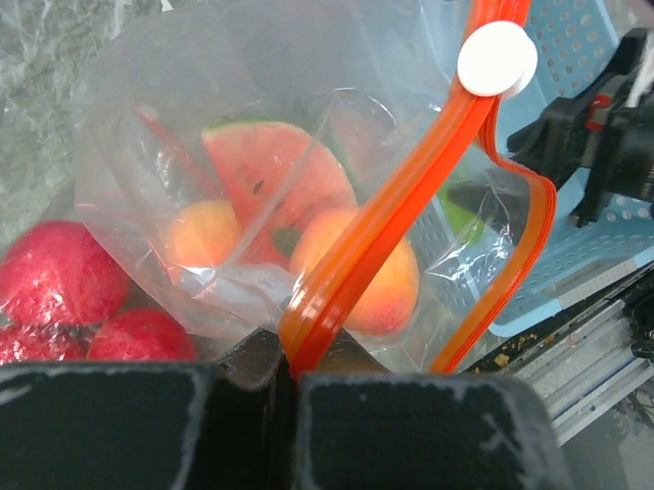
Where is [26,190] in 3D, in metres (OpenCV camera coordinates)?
(-0.240, -0.046, 0.316)

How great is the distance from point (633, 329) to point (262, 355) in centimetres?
47.6

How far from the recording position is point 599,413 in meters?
0.403

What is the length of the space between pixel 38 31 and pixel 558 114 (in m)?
0.390

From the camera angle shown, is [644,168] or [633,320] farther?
[633,320]

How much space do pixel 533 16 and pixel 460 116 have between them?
391 millimetres

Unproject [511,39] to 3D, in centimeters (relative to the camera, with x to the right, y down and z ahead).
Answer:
(4.0, -4.5, 8.5)

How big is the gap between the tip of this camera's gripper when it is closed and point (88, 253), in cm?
19.5

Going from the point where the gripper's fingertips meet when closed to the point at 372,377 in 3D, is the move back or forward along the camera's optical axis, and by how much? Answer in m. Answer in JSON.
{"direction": "back", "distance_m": 0.113}

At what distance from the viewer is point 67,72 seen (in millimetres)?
326

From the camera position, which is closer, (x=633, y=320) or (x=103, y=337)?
(x=103, y=337)

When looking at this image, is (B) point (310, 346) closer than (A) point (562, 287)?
Yes

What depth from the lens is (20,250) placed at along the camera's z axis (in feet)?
0.815

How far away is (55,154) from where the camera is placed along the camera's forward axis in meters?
0.321

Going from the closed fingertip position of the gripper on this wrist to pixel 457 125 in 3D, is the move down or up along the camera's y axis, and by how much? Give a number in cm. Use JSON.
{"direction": "up", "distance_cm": 4.6}

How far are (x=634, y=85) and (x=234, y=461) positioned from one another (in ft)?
0.896

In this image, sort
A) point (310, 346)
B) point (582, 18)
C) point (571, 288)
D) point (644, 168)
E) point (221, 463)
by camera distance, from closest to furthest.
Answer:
point (221, 463) < point (310, 346) < point (644, 168) < point (571, 288) < point (582, 18)

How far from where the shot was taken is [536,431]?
0.034 metres

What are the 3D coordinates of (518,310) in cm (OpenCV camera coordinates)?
(15.0, 4.9, 30.9)

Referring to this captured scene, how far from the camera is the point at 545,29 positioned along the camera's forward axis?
1.233 ft

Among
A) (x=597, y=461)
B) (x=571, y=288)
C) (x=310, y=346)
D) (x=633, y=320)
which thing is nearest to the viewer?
(x=310, y=346)

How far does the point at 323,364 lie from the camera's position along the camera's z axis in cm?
8.0

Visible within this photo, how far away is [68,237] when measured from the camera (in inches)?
10.23

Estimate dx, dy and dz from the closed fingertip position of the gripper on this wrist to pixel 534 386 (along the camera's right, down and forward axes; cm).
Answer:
(20.6, 11.9, 24.3)

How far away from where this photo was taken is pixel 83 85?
0.322 m

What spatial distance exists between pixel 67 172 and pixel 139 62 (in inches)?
4.20
